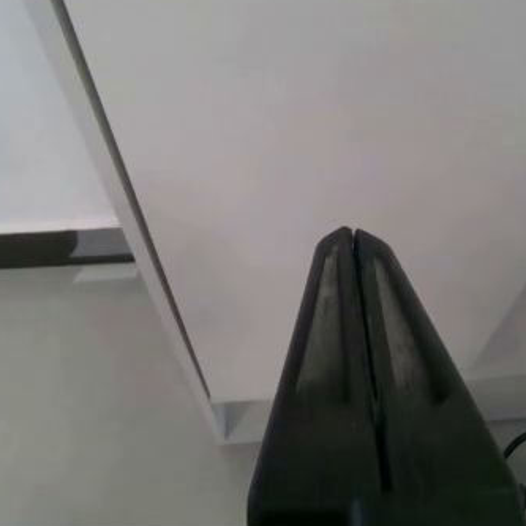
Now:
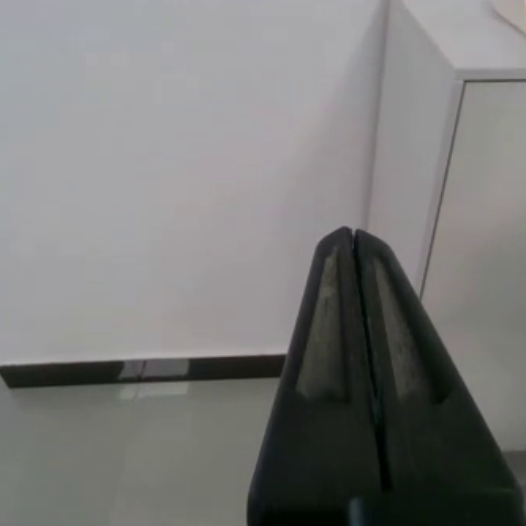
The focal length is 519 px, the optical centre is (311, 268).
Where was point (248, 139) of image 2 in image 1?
out of view
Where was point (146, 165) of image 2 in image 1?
out of view
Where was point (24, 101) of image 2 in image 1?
out of view
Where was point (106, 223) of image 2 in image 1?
out of view
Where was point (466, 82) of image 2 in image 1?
out of view
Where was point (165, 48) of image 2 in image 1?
out of view
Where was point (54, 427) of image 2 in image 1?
out of view
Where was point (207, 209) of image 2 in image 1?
out of view
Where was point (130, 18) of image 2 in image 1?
out of view
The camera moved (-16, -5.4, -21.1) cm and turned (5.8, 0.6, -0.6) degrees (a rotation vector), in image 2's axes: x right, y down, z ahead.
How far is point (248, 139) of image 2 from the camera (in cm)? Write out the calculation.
Same point in image 1: out of view, so can't triangulate
Depth by eye ≈ 54.1 cm
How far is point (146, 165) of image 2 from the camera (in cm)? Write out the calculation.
Same point in image 1: out of view, so can't triangulate
Depth by eye ≈ 55.2 cm
